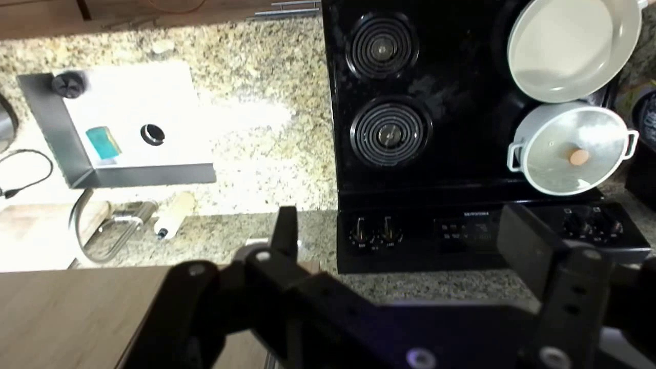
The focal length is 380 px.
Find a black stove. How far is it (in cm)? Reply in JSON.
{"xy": [460, 77], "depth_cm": 99.1}
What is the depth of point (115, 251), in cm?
108.7
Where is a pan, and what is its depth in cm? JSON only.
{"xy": [568, 46], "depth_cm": 93.6}
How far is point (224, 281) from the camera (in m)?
0.110
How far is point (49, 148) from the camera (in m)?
1.166
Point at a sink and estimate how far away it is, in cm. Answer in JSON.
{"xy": [154, 173], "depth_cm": 130.1}
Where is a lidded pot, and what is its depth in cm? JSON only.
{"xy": [574, 148], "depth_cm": 96.4}
